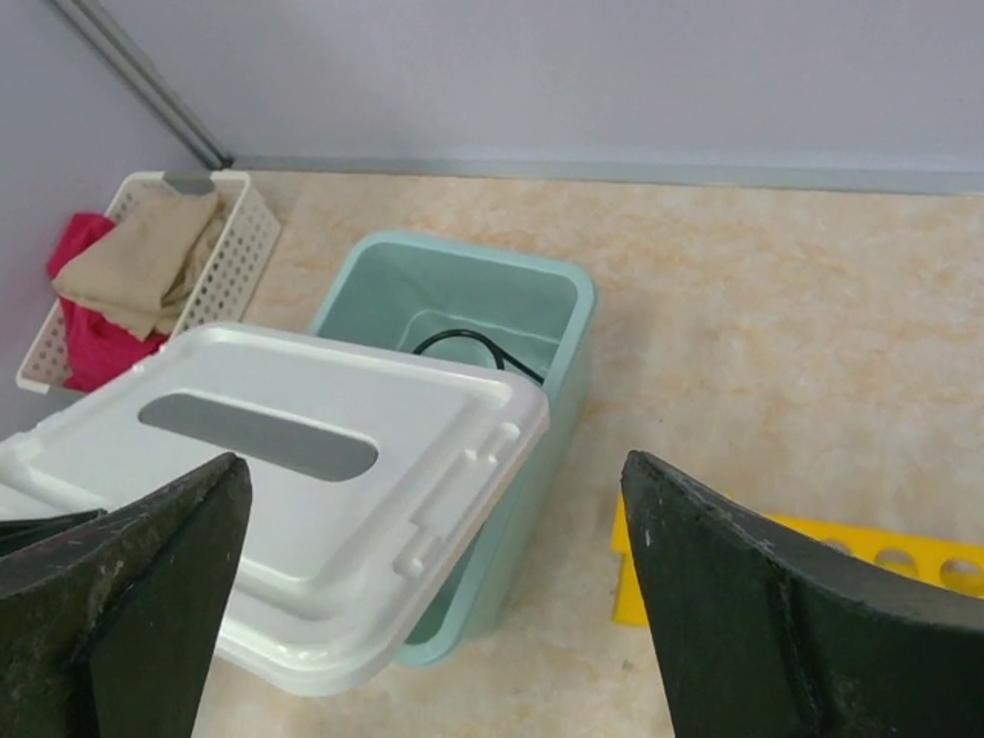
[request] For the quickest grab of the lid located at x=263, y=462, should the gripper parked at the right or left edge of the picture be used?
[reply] left
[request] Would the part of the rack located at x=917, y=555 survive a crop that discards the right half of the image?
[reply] no
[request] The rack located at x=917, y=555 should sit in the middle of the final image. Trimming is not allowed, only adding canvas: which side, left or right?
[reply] right
